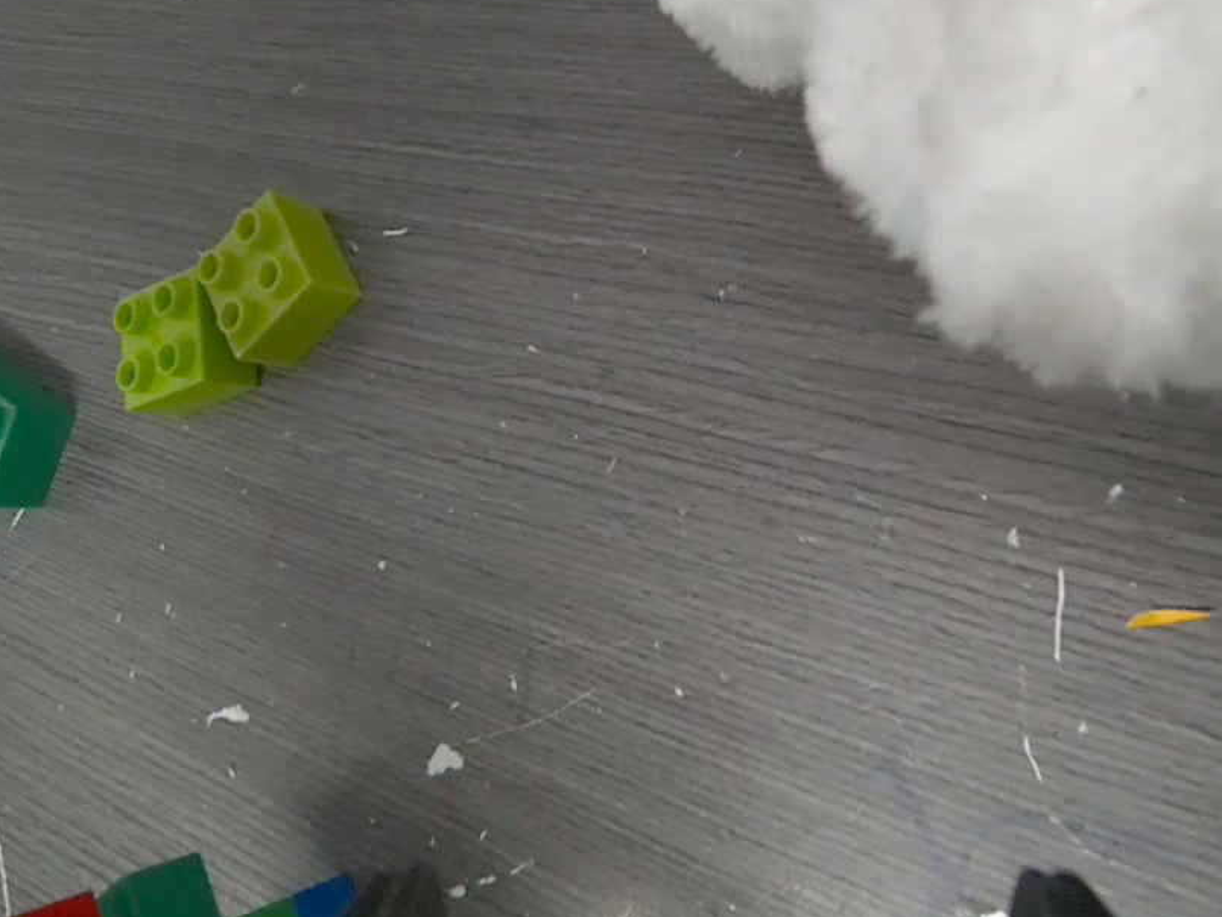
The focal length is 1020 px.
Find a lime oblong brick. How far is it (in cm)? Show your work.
Position in the image: (274, 276)
Edges: (227, 235), (329, 331)
Span in pixels = √((329 - 227)² + (331 - 235)²) = 140 px
True span ≈ 3.7 cm
Depth = focal length · true span / span in pixels = 1020 · 3.7 / 140 = 27.0 cm
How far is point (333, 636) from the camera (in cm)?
27.6
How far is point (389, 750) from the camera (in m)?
0.26
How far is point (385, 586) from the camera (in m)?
0.27
